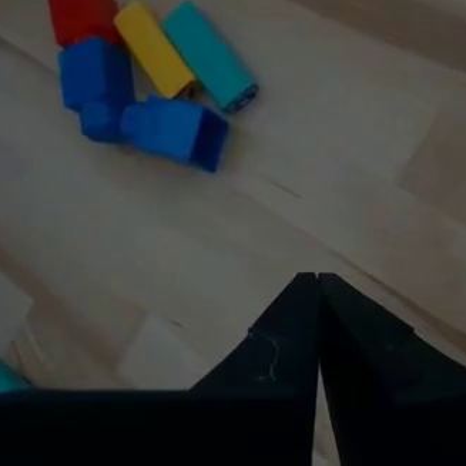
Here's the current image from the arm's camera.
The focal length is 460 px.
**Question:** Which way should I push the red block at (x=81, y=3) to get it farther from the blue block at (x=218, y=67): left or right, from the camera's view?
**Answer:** left

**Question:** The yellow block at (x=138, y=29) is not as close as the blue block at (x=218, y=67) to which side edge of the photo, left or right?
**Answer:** right

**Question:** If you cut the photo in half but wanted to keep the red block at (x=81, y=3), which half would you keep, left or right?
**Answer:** left

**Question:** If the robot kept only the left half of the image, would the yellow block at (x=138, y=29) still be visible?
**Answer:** yes

